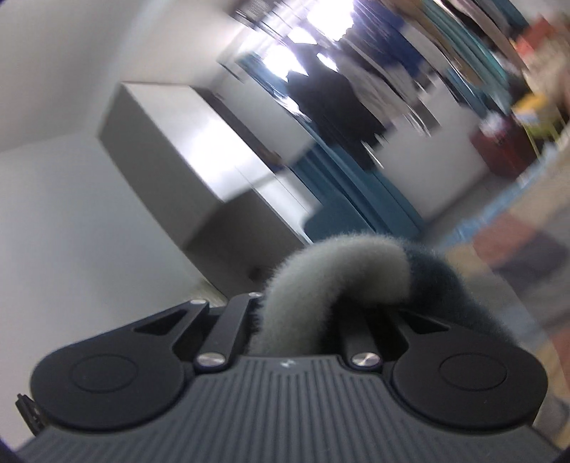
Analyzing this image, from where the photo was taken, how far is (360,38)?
137.5 cm

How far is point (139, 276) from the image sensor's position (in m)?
1.318

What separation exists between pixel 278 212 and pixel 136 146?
102.7 centimetres

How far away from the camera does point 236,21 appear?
1.656m

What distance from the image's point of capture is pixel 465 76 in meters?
1.093

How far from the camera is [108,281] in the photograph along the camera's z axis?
3.794ft

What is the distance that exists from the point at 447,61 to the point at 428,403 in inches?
54.87

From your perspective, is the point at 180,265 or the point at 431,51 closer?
the point at 431,51

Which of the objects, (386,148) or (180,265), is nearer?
(180,265)

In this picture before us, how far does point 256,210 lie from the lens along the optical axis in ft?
5.666

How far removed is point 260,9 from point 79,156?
5.600ft

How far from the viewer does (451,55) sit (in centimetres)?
101.1

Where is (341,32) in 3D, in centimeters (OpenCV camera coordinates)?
(36.8, -131.6, 148.7)

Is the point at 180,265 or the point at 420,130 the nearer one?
the point at 180,265

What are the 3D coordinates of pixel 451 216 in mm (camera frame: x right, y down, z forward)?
(1435, -37, 2031)

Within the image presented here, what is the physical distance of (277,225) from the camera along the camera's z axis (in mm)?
1722

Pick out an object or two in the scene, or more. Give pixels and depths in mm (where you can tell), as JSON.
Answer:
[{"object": "bedcover", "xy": [517, 235]}, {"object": "hanging dark clothes", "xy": [331, 103], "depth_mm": 1292}]

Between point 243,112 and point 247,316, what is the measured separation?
2537 mm
